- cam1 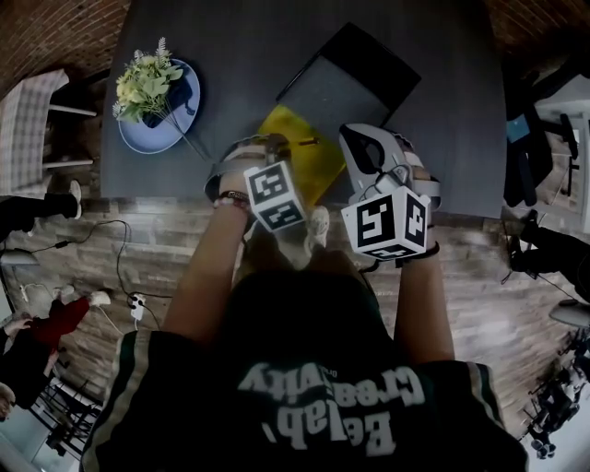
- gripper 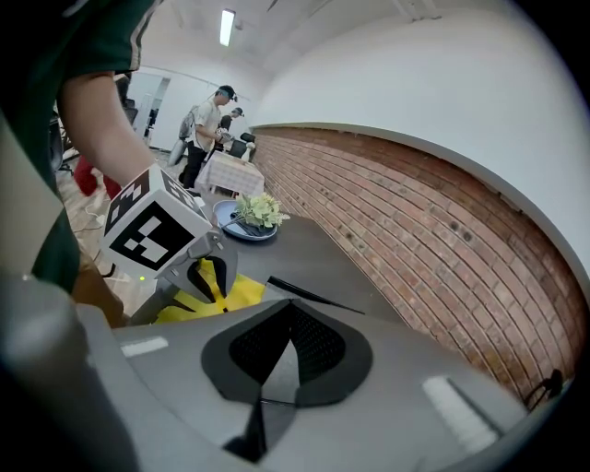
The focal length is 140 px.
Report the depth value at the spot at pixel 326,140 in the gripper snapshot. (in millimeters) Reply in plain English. Roughly 1039 mm from the viewpoint.
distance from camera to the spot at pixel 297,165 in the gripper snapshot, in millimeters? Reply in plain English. About 1325 mm.
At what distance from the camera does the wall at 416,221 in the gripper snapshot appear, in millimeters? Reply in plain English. 520 mm or so.
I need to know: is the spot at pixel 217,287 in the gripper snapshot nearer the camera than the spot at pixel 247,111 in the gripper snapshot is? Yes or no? yes
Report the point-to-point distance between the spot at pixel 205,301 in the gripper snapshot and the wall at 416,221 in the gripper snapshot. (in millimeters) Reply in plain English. Around 789 mm, point to point.
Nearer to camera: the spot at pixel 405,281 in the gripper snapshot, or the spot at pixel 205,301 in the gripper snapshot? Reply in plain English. Going with the spot at pixel 205,301 in the gripper snapshot.
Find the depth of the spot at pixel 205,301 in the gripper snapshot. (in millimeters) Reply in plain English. 178 mm.
